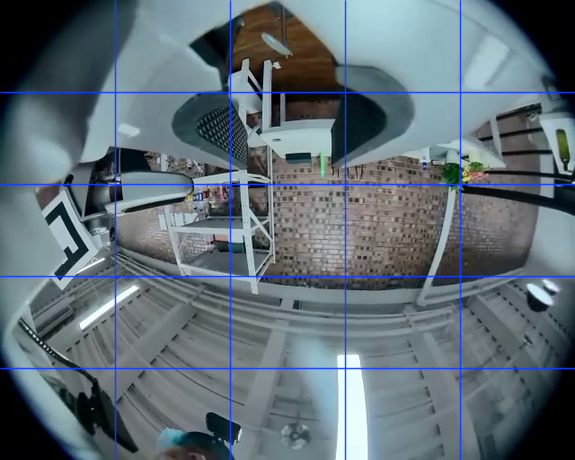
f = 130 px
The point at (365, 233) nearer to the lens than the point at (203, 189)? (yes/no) No
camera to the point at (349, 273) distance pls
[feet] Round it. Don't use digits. Five feet
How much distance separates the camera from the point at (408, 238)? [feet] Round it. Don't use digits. Four feet
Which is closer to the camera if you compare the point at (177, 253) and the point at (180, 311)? The point at (177, 253)
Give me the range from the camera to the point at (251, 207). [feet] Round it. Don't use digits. Five feet
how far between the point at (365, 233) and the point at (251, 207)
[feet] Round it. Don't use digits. Four feet
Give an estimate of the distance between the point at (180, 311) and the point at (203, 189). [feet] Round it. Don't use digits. Six feet
